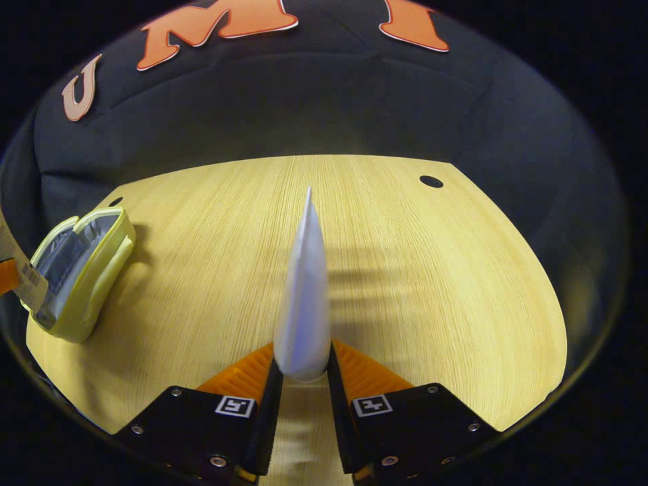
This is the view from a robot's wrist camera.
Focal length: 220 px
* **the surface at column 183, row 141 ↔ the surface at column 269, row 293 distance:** 500 millimeters
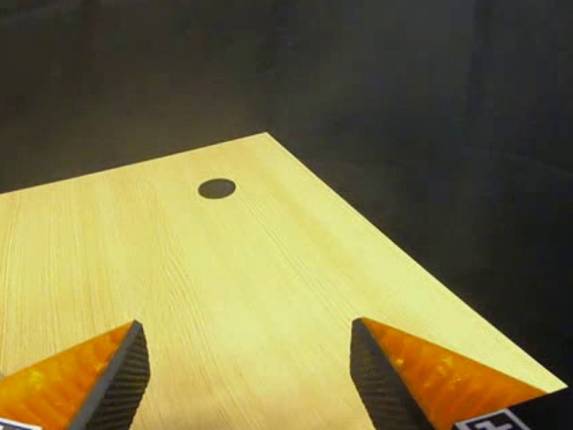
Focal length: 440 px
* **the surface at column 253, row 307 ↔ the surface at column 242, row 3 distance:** 482 millimeters
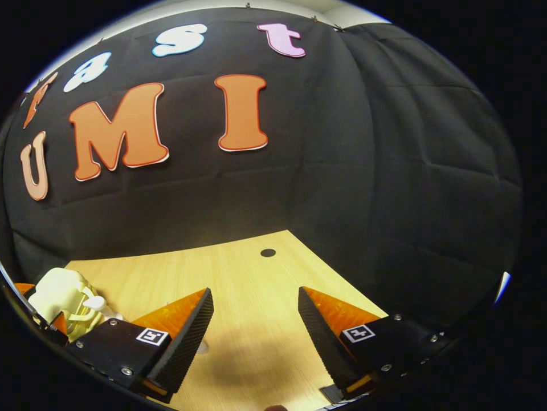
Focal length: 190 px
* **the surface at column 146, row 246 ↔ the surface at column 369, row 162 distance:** 964 millimeters
